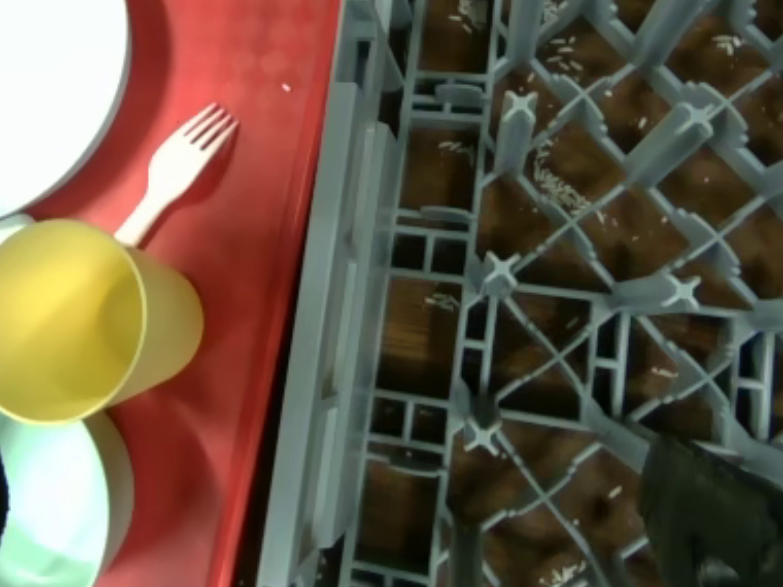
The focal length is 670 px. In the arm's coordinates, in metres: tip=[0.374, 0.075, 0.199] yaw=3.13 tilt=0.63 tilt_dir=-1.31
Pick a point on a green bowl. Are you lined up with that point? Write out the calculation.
Green bowl: at (66, 460)
Where the gripper would land, going straight down: (415, 381)
Offset right in the picture ~ -0.169 m
Offset up in the picture ~ -0.041 m
Picture right, in the arm's axes = (cos(yaw), sin(yaw)) = (cos(3.13), sin(3.13)) = (-1.000, 0.012)
Picture up, in the arm's axes = (-sin(yaw), cos(yaw)) = (-0.012, -1.000)
Move = offset right * picture right + offset up * picture up = -0.169 * (-1.000, 0.012) + (-0.041) * (-0.012, -1.000) = (0.169, 0.039) m
Goal = tip + move = (0.374, 0.075) + (0.169, 0.039) = (0.543, 0.114) m
Length of the move = sqrt(0.169**2 + 0.039**2) = 0.173 m
Lined up (within 0.02 m)? 0.173 >= 0.02, so no
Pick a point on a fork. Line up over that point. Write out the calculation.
Fork: at (198, 139)
Where the gripper would land, going straight down: (415, 381)
Offset right in the picture ~ -0.103 m
Offset up in the picture ~ 0.115 m
Picture right, in the arm's axes = (cos(yaw), sin(yaw)) = (cos(3.13), sin(3.13)) = (-1.000, 0.012)
Picture up, in the arm's axes = (-sin(yaw), cos(yaw)) = (-0.012, -1.000)
Move = offset right * picture right + offset up * picture up = -0.103 * (-1.000, 0.012) + 0.115 * (-0.012, -1.000) = (0.102, -0.116) m
Goal = tip + move = (0.374, 0.075) + (0.102, -0.116) = (0.476, -0.041) m
Length of the move = sqrt(0.102**2 + (-0.116)**2) = 0.154 m
Lined up already (within 0.02 m)? 0.154 >= 0.02, so no
